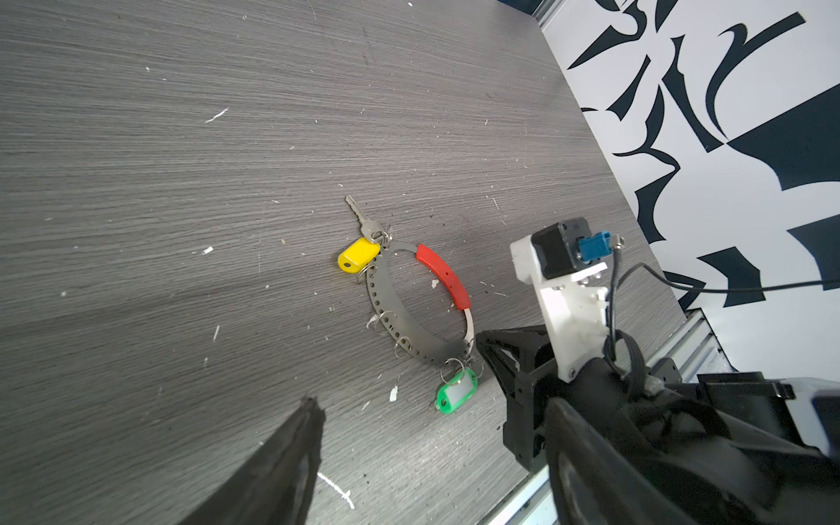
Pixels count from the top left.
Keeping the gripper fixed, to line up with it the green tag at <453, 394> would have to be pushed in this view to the left.
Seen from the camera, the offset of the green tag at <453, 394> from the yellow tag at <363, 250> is 82mm to the right, 122mm down and 3mm back.
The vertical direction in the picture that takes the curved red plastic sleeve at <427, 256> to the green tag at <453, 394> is down.
